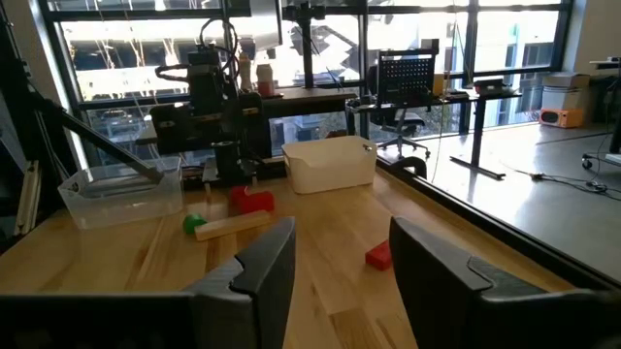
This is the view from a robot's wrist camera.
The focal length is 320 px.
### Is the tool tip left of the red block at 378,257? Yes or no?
yes

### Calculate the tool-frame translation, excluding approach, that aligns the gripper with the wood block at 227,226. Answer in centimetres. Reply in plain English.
Go 15.8 centimetres to the left and 20.5 centimetres down.

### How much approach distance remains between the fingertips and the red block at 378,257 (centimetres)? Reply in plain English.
Approximately 25.0 centimetres.

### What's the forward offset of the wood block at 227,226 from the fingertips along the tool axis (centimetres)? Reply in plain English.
Roughly 36.0 centimetres ahead of the tips.

